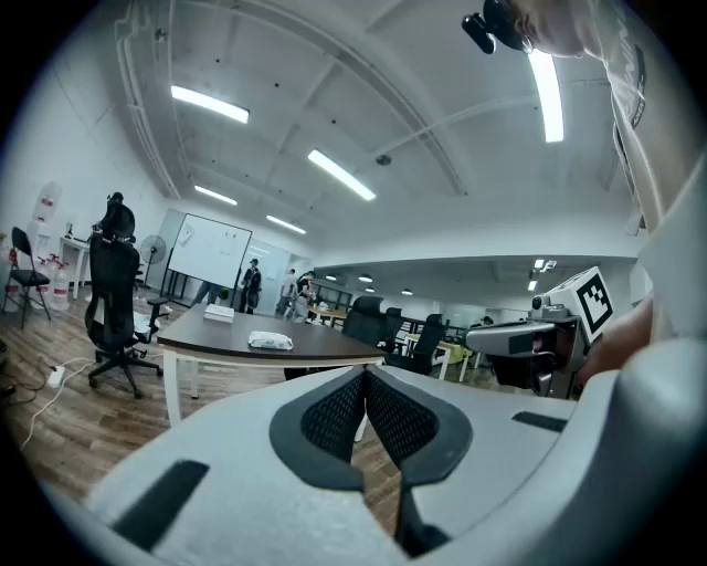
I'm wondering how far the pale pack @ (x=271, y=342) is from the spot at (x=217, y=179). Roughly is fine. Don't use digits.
twenty feet
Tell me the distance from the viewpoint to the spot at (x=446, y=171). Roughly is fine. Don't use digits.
eight feet
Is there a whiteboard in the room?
Yes, there is a whiteboard.
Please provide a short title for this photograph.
A wide-angle gripper view of an office with a dark-topped table and black chairs.
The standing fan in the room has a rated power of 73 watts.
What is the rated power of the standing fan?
The standing fan has a rated power of 73 watts.
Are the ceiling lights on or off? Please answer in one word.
On.
